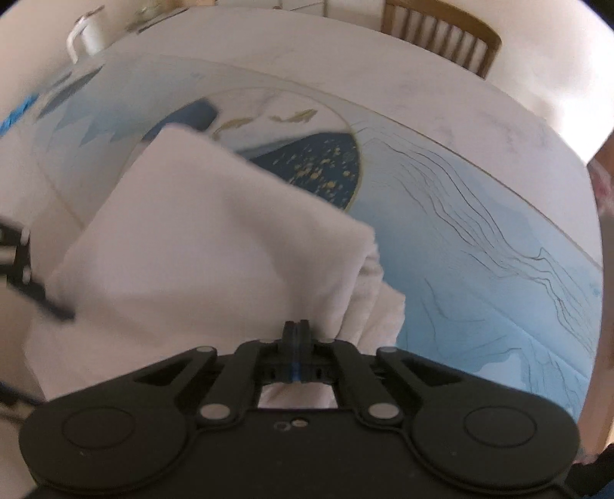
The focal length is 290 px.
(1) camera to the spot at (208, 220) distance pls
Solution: Roughly 17.9cm
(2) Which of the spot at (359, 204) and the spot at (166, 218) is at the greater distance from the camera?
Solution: The spot at (359, 204)
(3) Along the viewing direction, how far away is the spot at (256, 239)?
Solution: Roughly 17.3cm
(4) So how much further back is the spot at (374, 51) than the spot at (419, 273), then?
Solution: Roughly 16.3cm
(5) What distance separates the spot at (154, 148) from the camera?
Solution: Roughly 19.4cm
